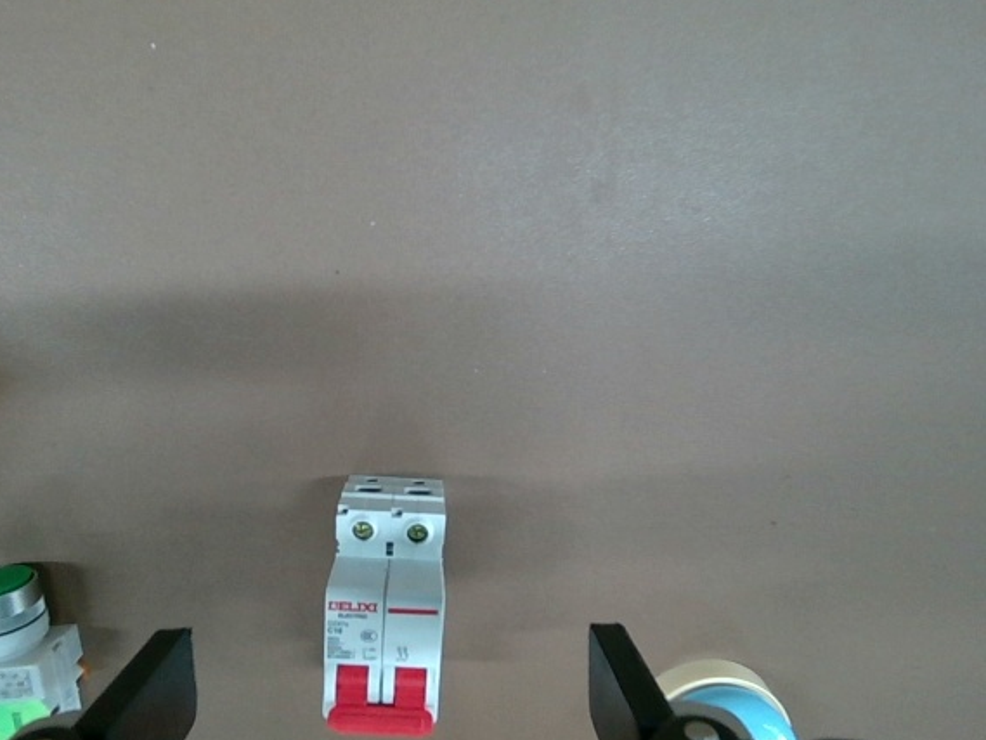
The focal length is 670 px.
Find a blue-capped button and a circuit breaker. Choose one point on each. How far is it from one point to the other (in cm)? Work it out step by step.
Blue-capped button: at (725, 704), depth: about 25.6 cm
Circuit breaker: at (385, 628), depth: about 20.1 cm
Offset across the image: about 13.5 cm
Depth offset = 25.6 - 20.1 = 5.5 cm
Distance = sqrt(offset across the image^2 + depth offset^2) = sqrt(13.5^2 + 5.5^2) = 14.6 cm
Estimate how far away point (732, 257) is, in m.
0.24
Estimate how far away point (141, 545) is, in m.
0.26
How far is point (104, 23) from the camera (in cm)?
22.5
